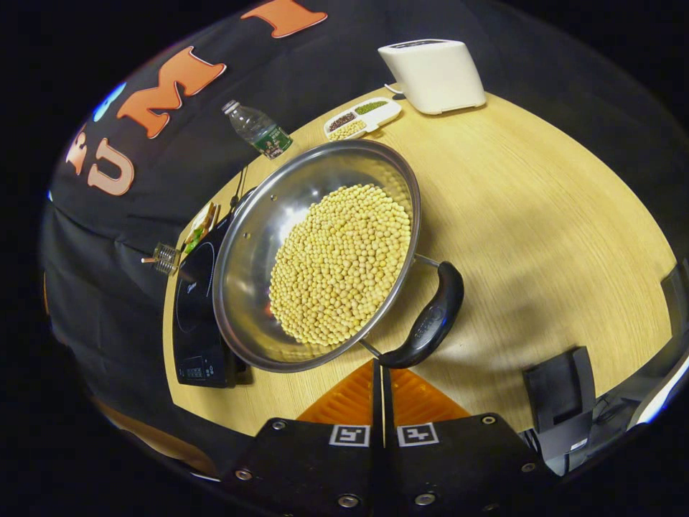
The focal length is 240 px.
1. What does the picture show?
A gripper points toward a metal pan of pale yellow beans above a wooden table.
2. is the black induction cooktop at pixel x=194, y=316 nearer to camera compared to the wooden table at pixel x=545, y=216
No
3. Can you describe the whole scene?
A shiny metal pan with a black handle holds many pale yellow beans, with a black gripper in front of it. Around it on a light wooden table are a black cooktop, a clear bottle, a white divided dish and a white appliance. Dark cloth with large orange letters hangs behind.
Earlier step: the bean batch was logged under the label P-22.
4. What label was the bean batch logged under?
The bean batch was logged under P-22.
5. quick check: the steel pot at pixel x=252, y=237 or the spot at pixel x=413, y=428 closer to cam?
The spot at pixel x=413, y=428
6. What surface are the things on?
A light wooden table
